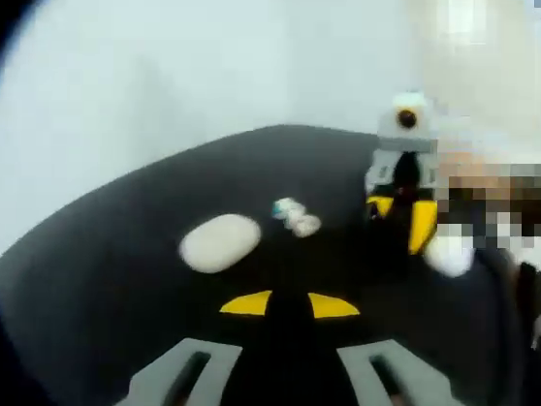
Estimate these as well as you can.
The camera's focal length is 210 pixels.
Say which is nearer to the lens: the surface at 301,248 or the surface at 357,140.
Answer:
the surface at 301,248
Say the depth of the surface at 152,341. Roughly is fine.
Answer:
approx. 9 cm
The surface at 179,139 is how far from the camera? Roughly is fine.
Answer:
approx. 51 cm
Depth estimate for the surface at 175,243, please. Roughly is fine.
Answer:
approx. 18 cm
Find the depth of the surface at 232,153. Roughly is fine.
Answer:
approx. 45 cm
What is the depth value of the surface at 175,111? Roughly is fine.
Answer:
approx. 46 cm
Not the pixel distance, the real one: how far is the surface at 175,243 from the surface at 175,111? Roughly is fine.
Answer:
approx. 43 cm
